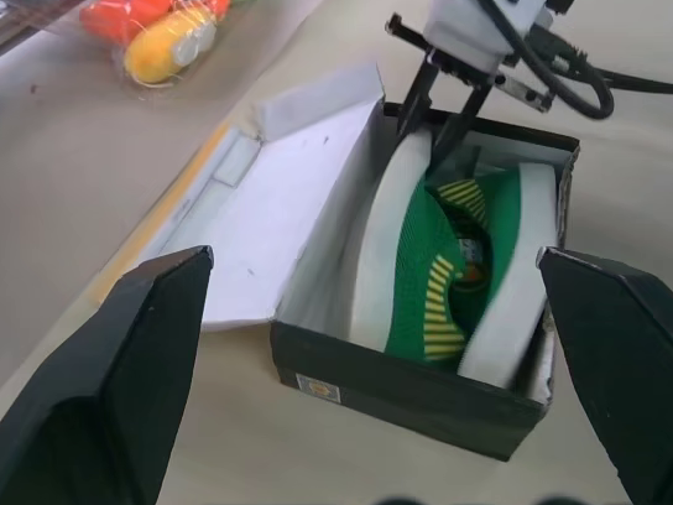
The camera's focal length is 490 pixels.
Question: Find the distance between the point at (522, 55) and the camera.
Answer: As far as I can tell, the point at (522, 55) is 225 mm from the camera.

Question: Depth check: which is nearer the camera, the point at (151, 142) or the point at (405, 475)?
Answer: The nearer to the camera, of the point at (151, 142) and the point at (405, 475), is the point at (405, 475).

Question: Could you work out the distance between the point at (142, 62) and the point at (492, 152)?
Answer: The 3D distance between the point at (142, 62) and the point at (492, 152) comes to 296 mm.

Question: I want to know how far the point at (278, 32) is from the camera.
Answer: The point at (278, 32) lies at roughly 460 mm from the camera.

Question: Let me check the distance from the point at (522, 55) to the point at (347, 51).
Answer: The point at (522, 55) and the point at (347, 51) sit about 245 mm from each other.

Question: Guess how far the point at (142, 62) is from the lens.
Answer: As far as I can tell, the point at (142, 62) is 400 mm from the camera.

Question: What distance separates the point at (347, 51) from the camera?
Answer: The point at (347, 51) is at a depth of 438 mm.

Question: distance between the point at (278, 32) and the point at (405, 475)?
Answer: Going straight from the point at (278, 32) to the point at (405, 475) covers 400 mm.

